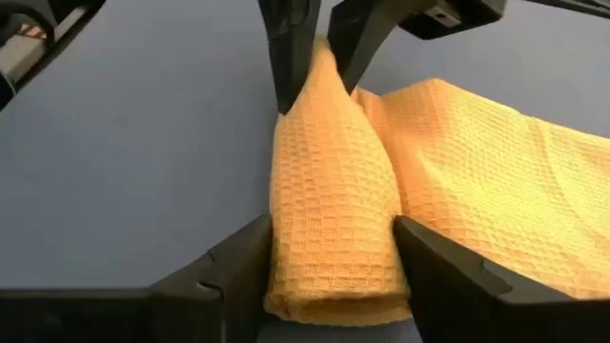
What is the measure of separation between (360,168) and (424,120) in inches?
3.25

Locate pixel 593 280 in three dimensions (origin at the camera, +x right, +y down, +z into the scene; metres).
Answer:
(0.125, 0.047, 0.133)

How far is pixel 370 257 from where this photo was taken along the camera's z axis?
8.9 cm

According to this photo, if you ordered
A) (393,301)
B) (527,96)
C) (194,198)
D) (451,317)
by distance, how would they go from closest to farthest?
(451,317) < (393,301) < (194,198) < (527,96)

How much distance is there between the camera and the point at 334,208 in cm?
9.6

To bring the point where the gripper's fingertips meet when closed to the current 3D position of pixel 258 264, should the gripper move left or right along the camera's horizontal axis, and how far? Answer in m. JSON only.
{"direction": "left", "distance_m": 0.023}

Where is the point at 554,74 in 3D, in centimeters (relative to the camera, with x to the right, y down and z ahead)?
(23.9, -9.4, 29.4)

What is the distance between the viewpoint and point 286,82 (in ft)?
0.433

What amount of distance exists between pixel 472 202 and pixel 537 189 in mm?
62

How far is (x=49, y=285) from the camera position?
9.1 centimetres

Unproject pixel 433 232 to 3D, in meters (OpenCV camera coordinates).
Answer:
(0.037, 0.018, 0.090)

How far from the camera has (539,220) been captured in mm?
149

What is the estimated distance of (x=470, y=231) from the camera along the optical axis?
0.125 m

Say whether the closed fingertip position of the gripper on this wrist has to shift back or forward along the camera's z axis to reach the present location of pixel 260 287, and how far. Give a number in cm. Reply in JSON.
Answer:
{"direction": "back", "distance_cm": 2.3}

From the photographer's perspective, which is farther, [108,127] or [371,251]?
[108,127]

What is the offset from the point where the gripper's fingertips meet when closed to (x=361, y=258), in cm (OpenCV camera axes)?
(0.5, 0.6, -2.1)

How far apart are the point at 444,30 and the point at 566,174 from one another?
11.3 centimetres

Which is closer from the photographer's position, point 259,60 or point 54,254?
point 54,254

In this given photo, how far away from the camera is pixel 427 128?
16.5 cm

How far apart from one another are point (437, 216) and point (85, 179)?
0.452 ft

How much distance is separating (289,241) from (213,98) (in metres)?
0.101

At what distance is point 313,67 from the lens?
138 millimetres

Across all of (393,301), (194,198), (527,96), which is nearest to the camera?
(393,301)

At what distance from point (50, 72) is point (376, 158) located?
156 mm

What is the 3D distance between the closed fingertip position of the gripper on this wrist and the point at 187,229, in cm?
5.4

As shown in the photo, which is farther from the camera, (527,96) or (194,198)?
(527,96)

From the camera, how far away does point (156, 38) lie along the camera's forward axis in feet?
0.605
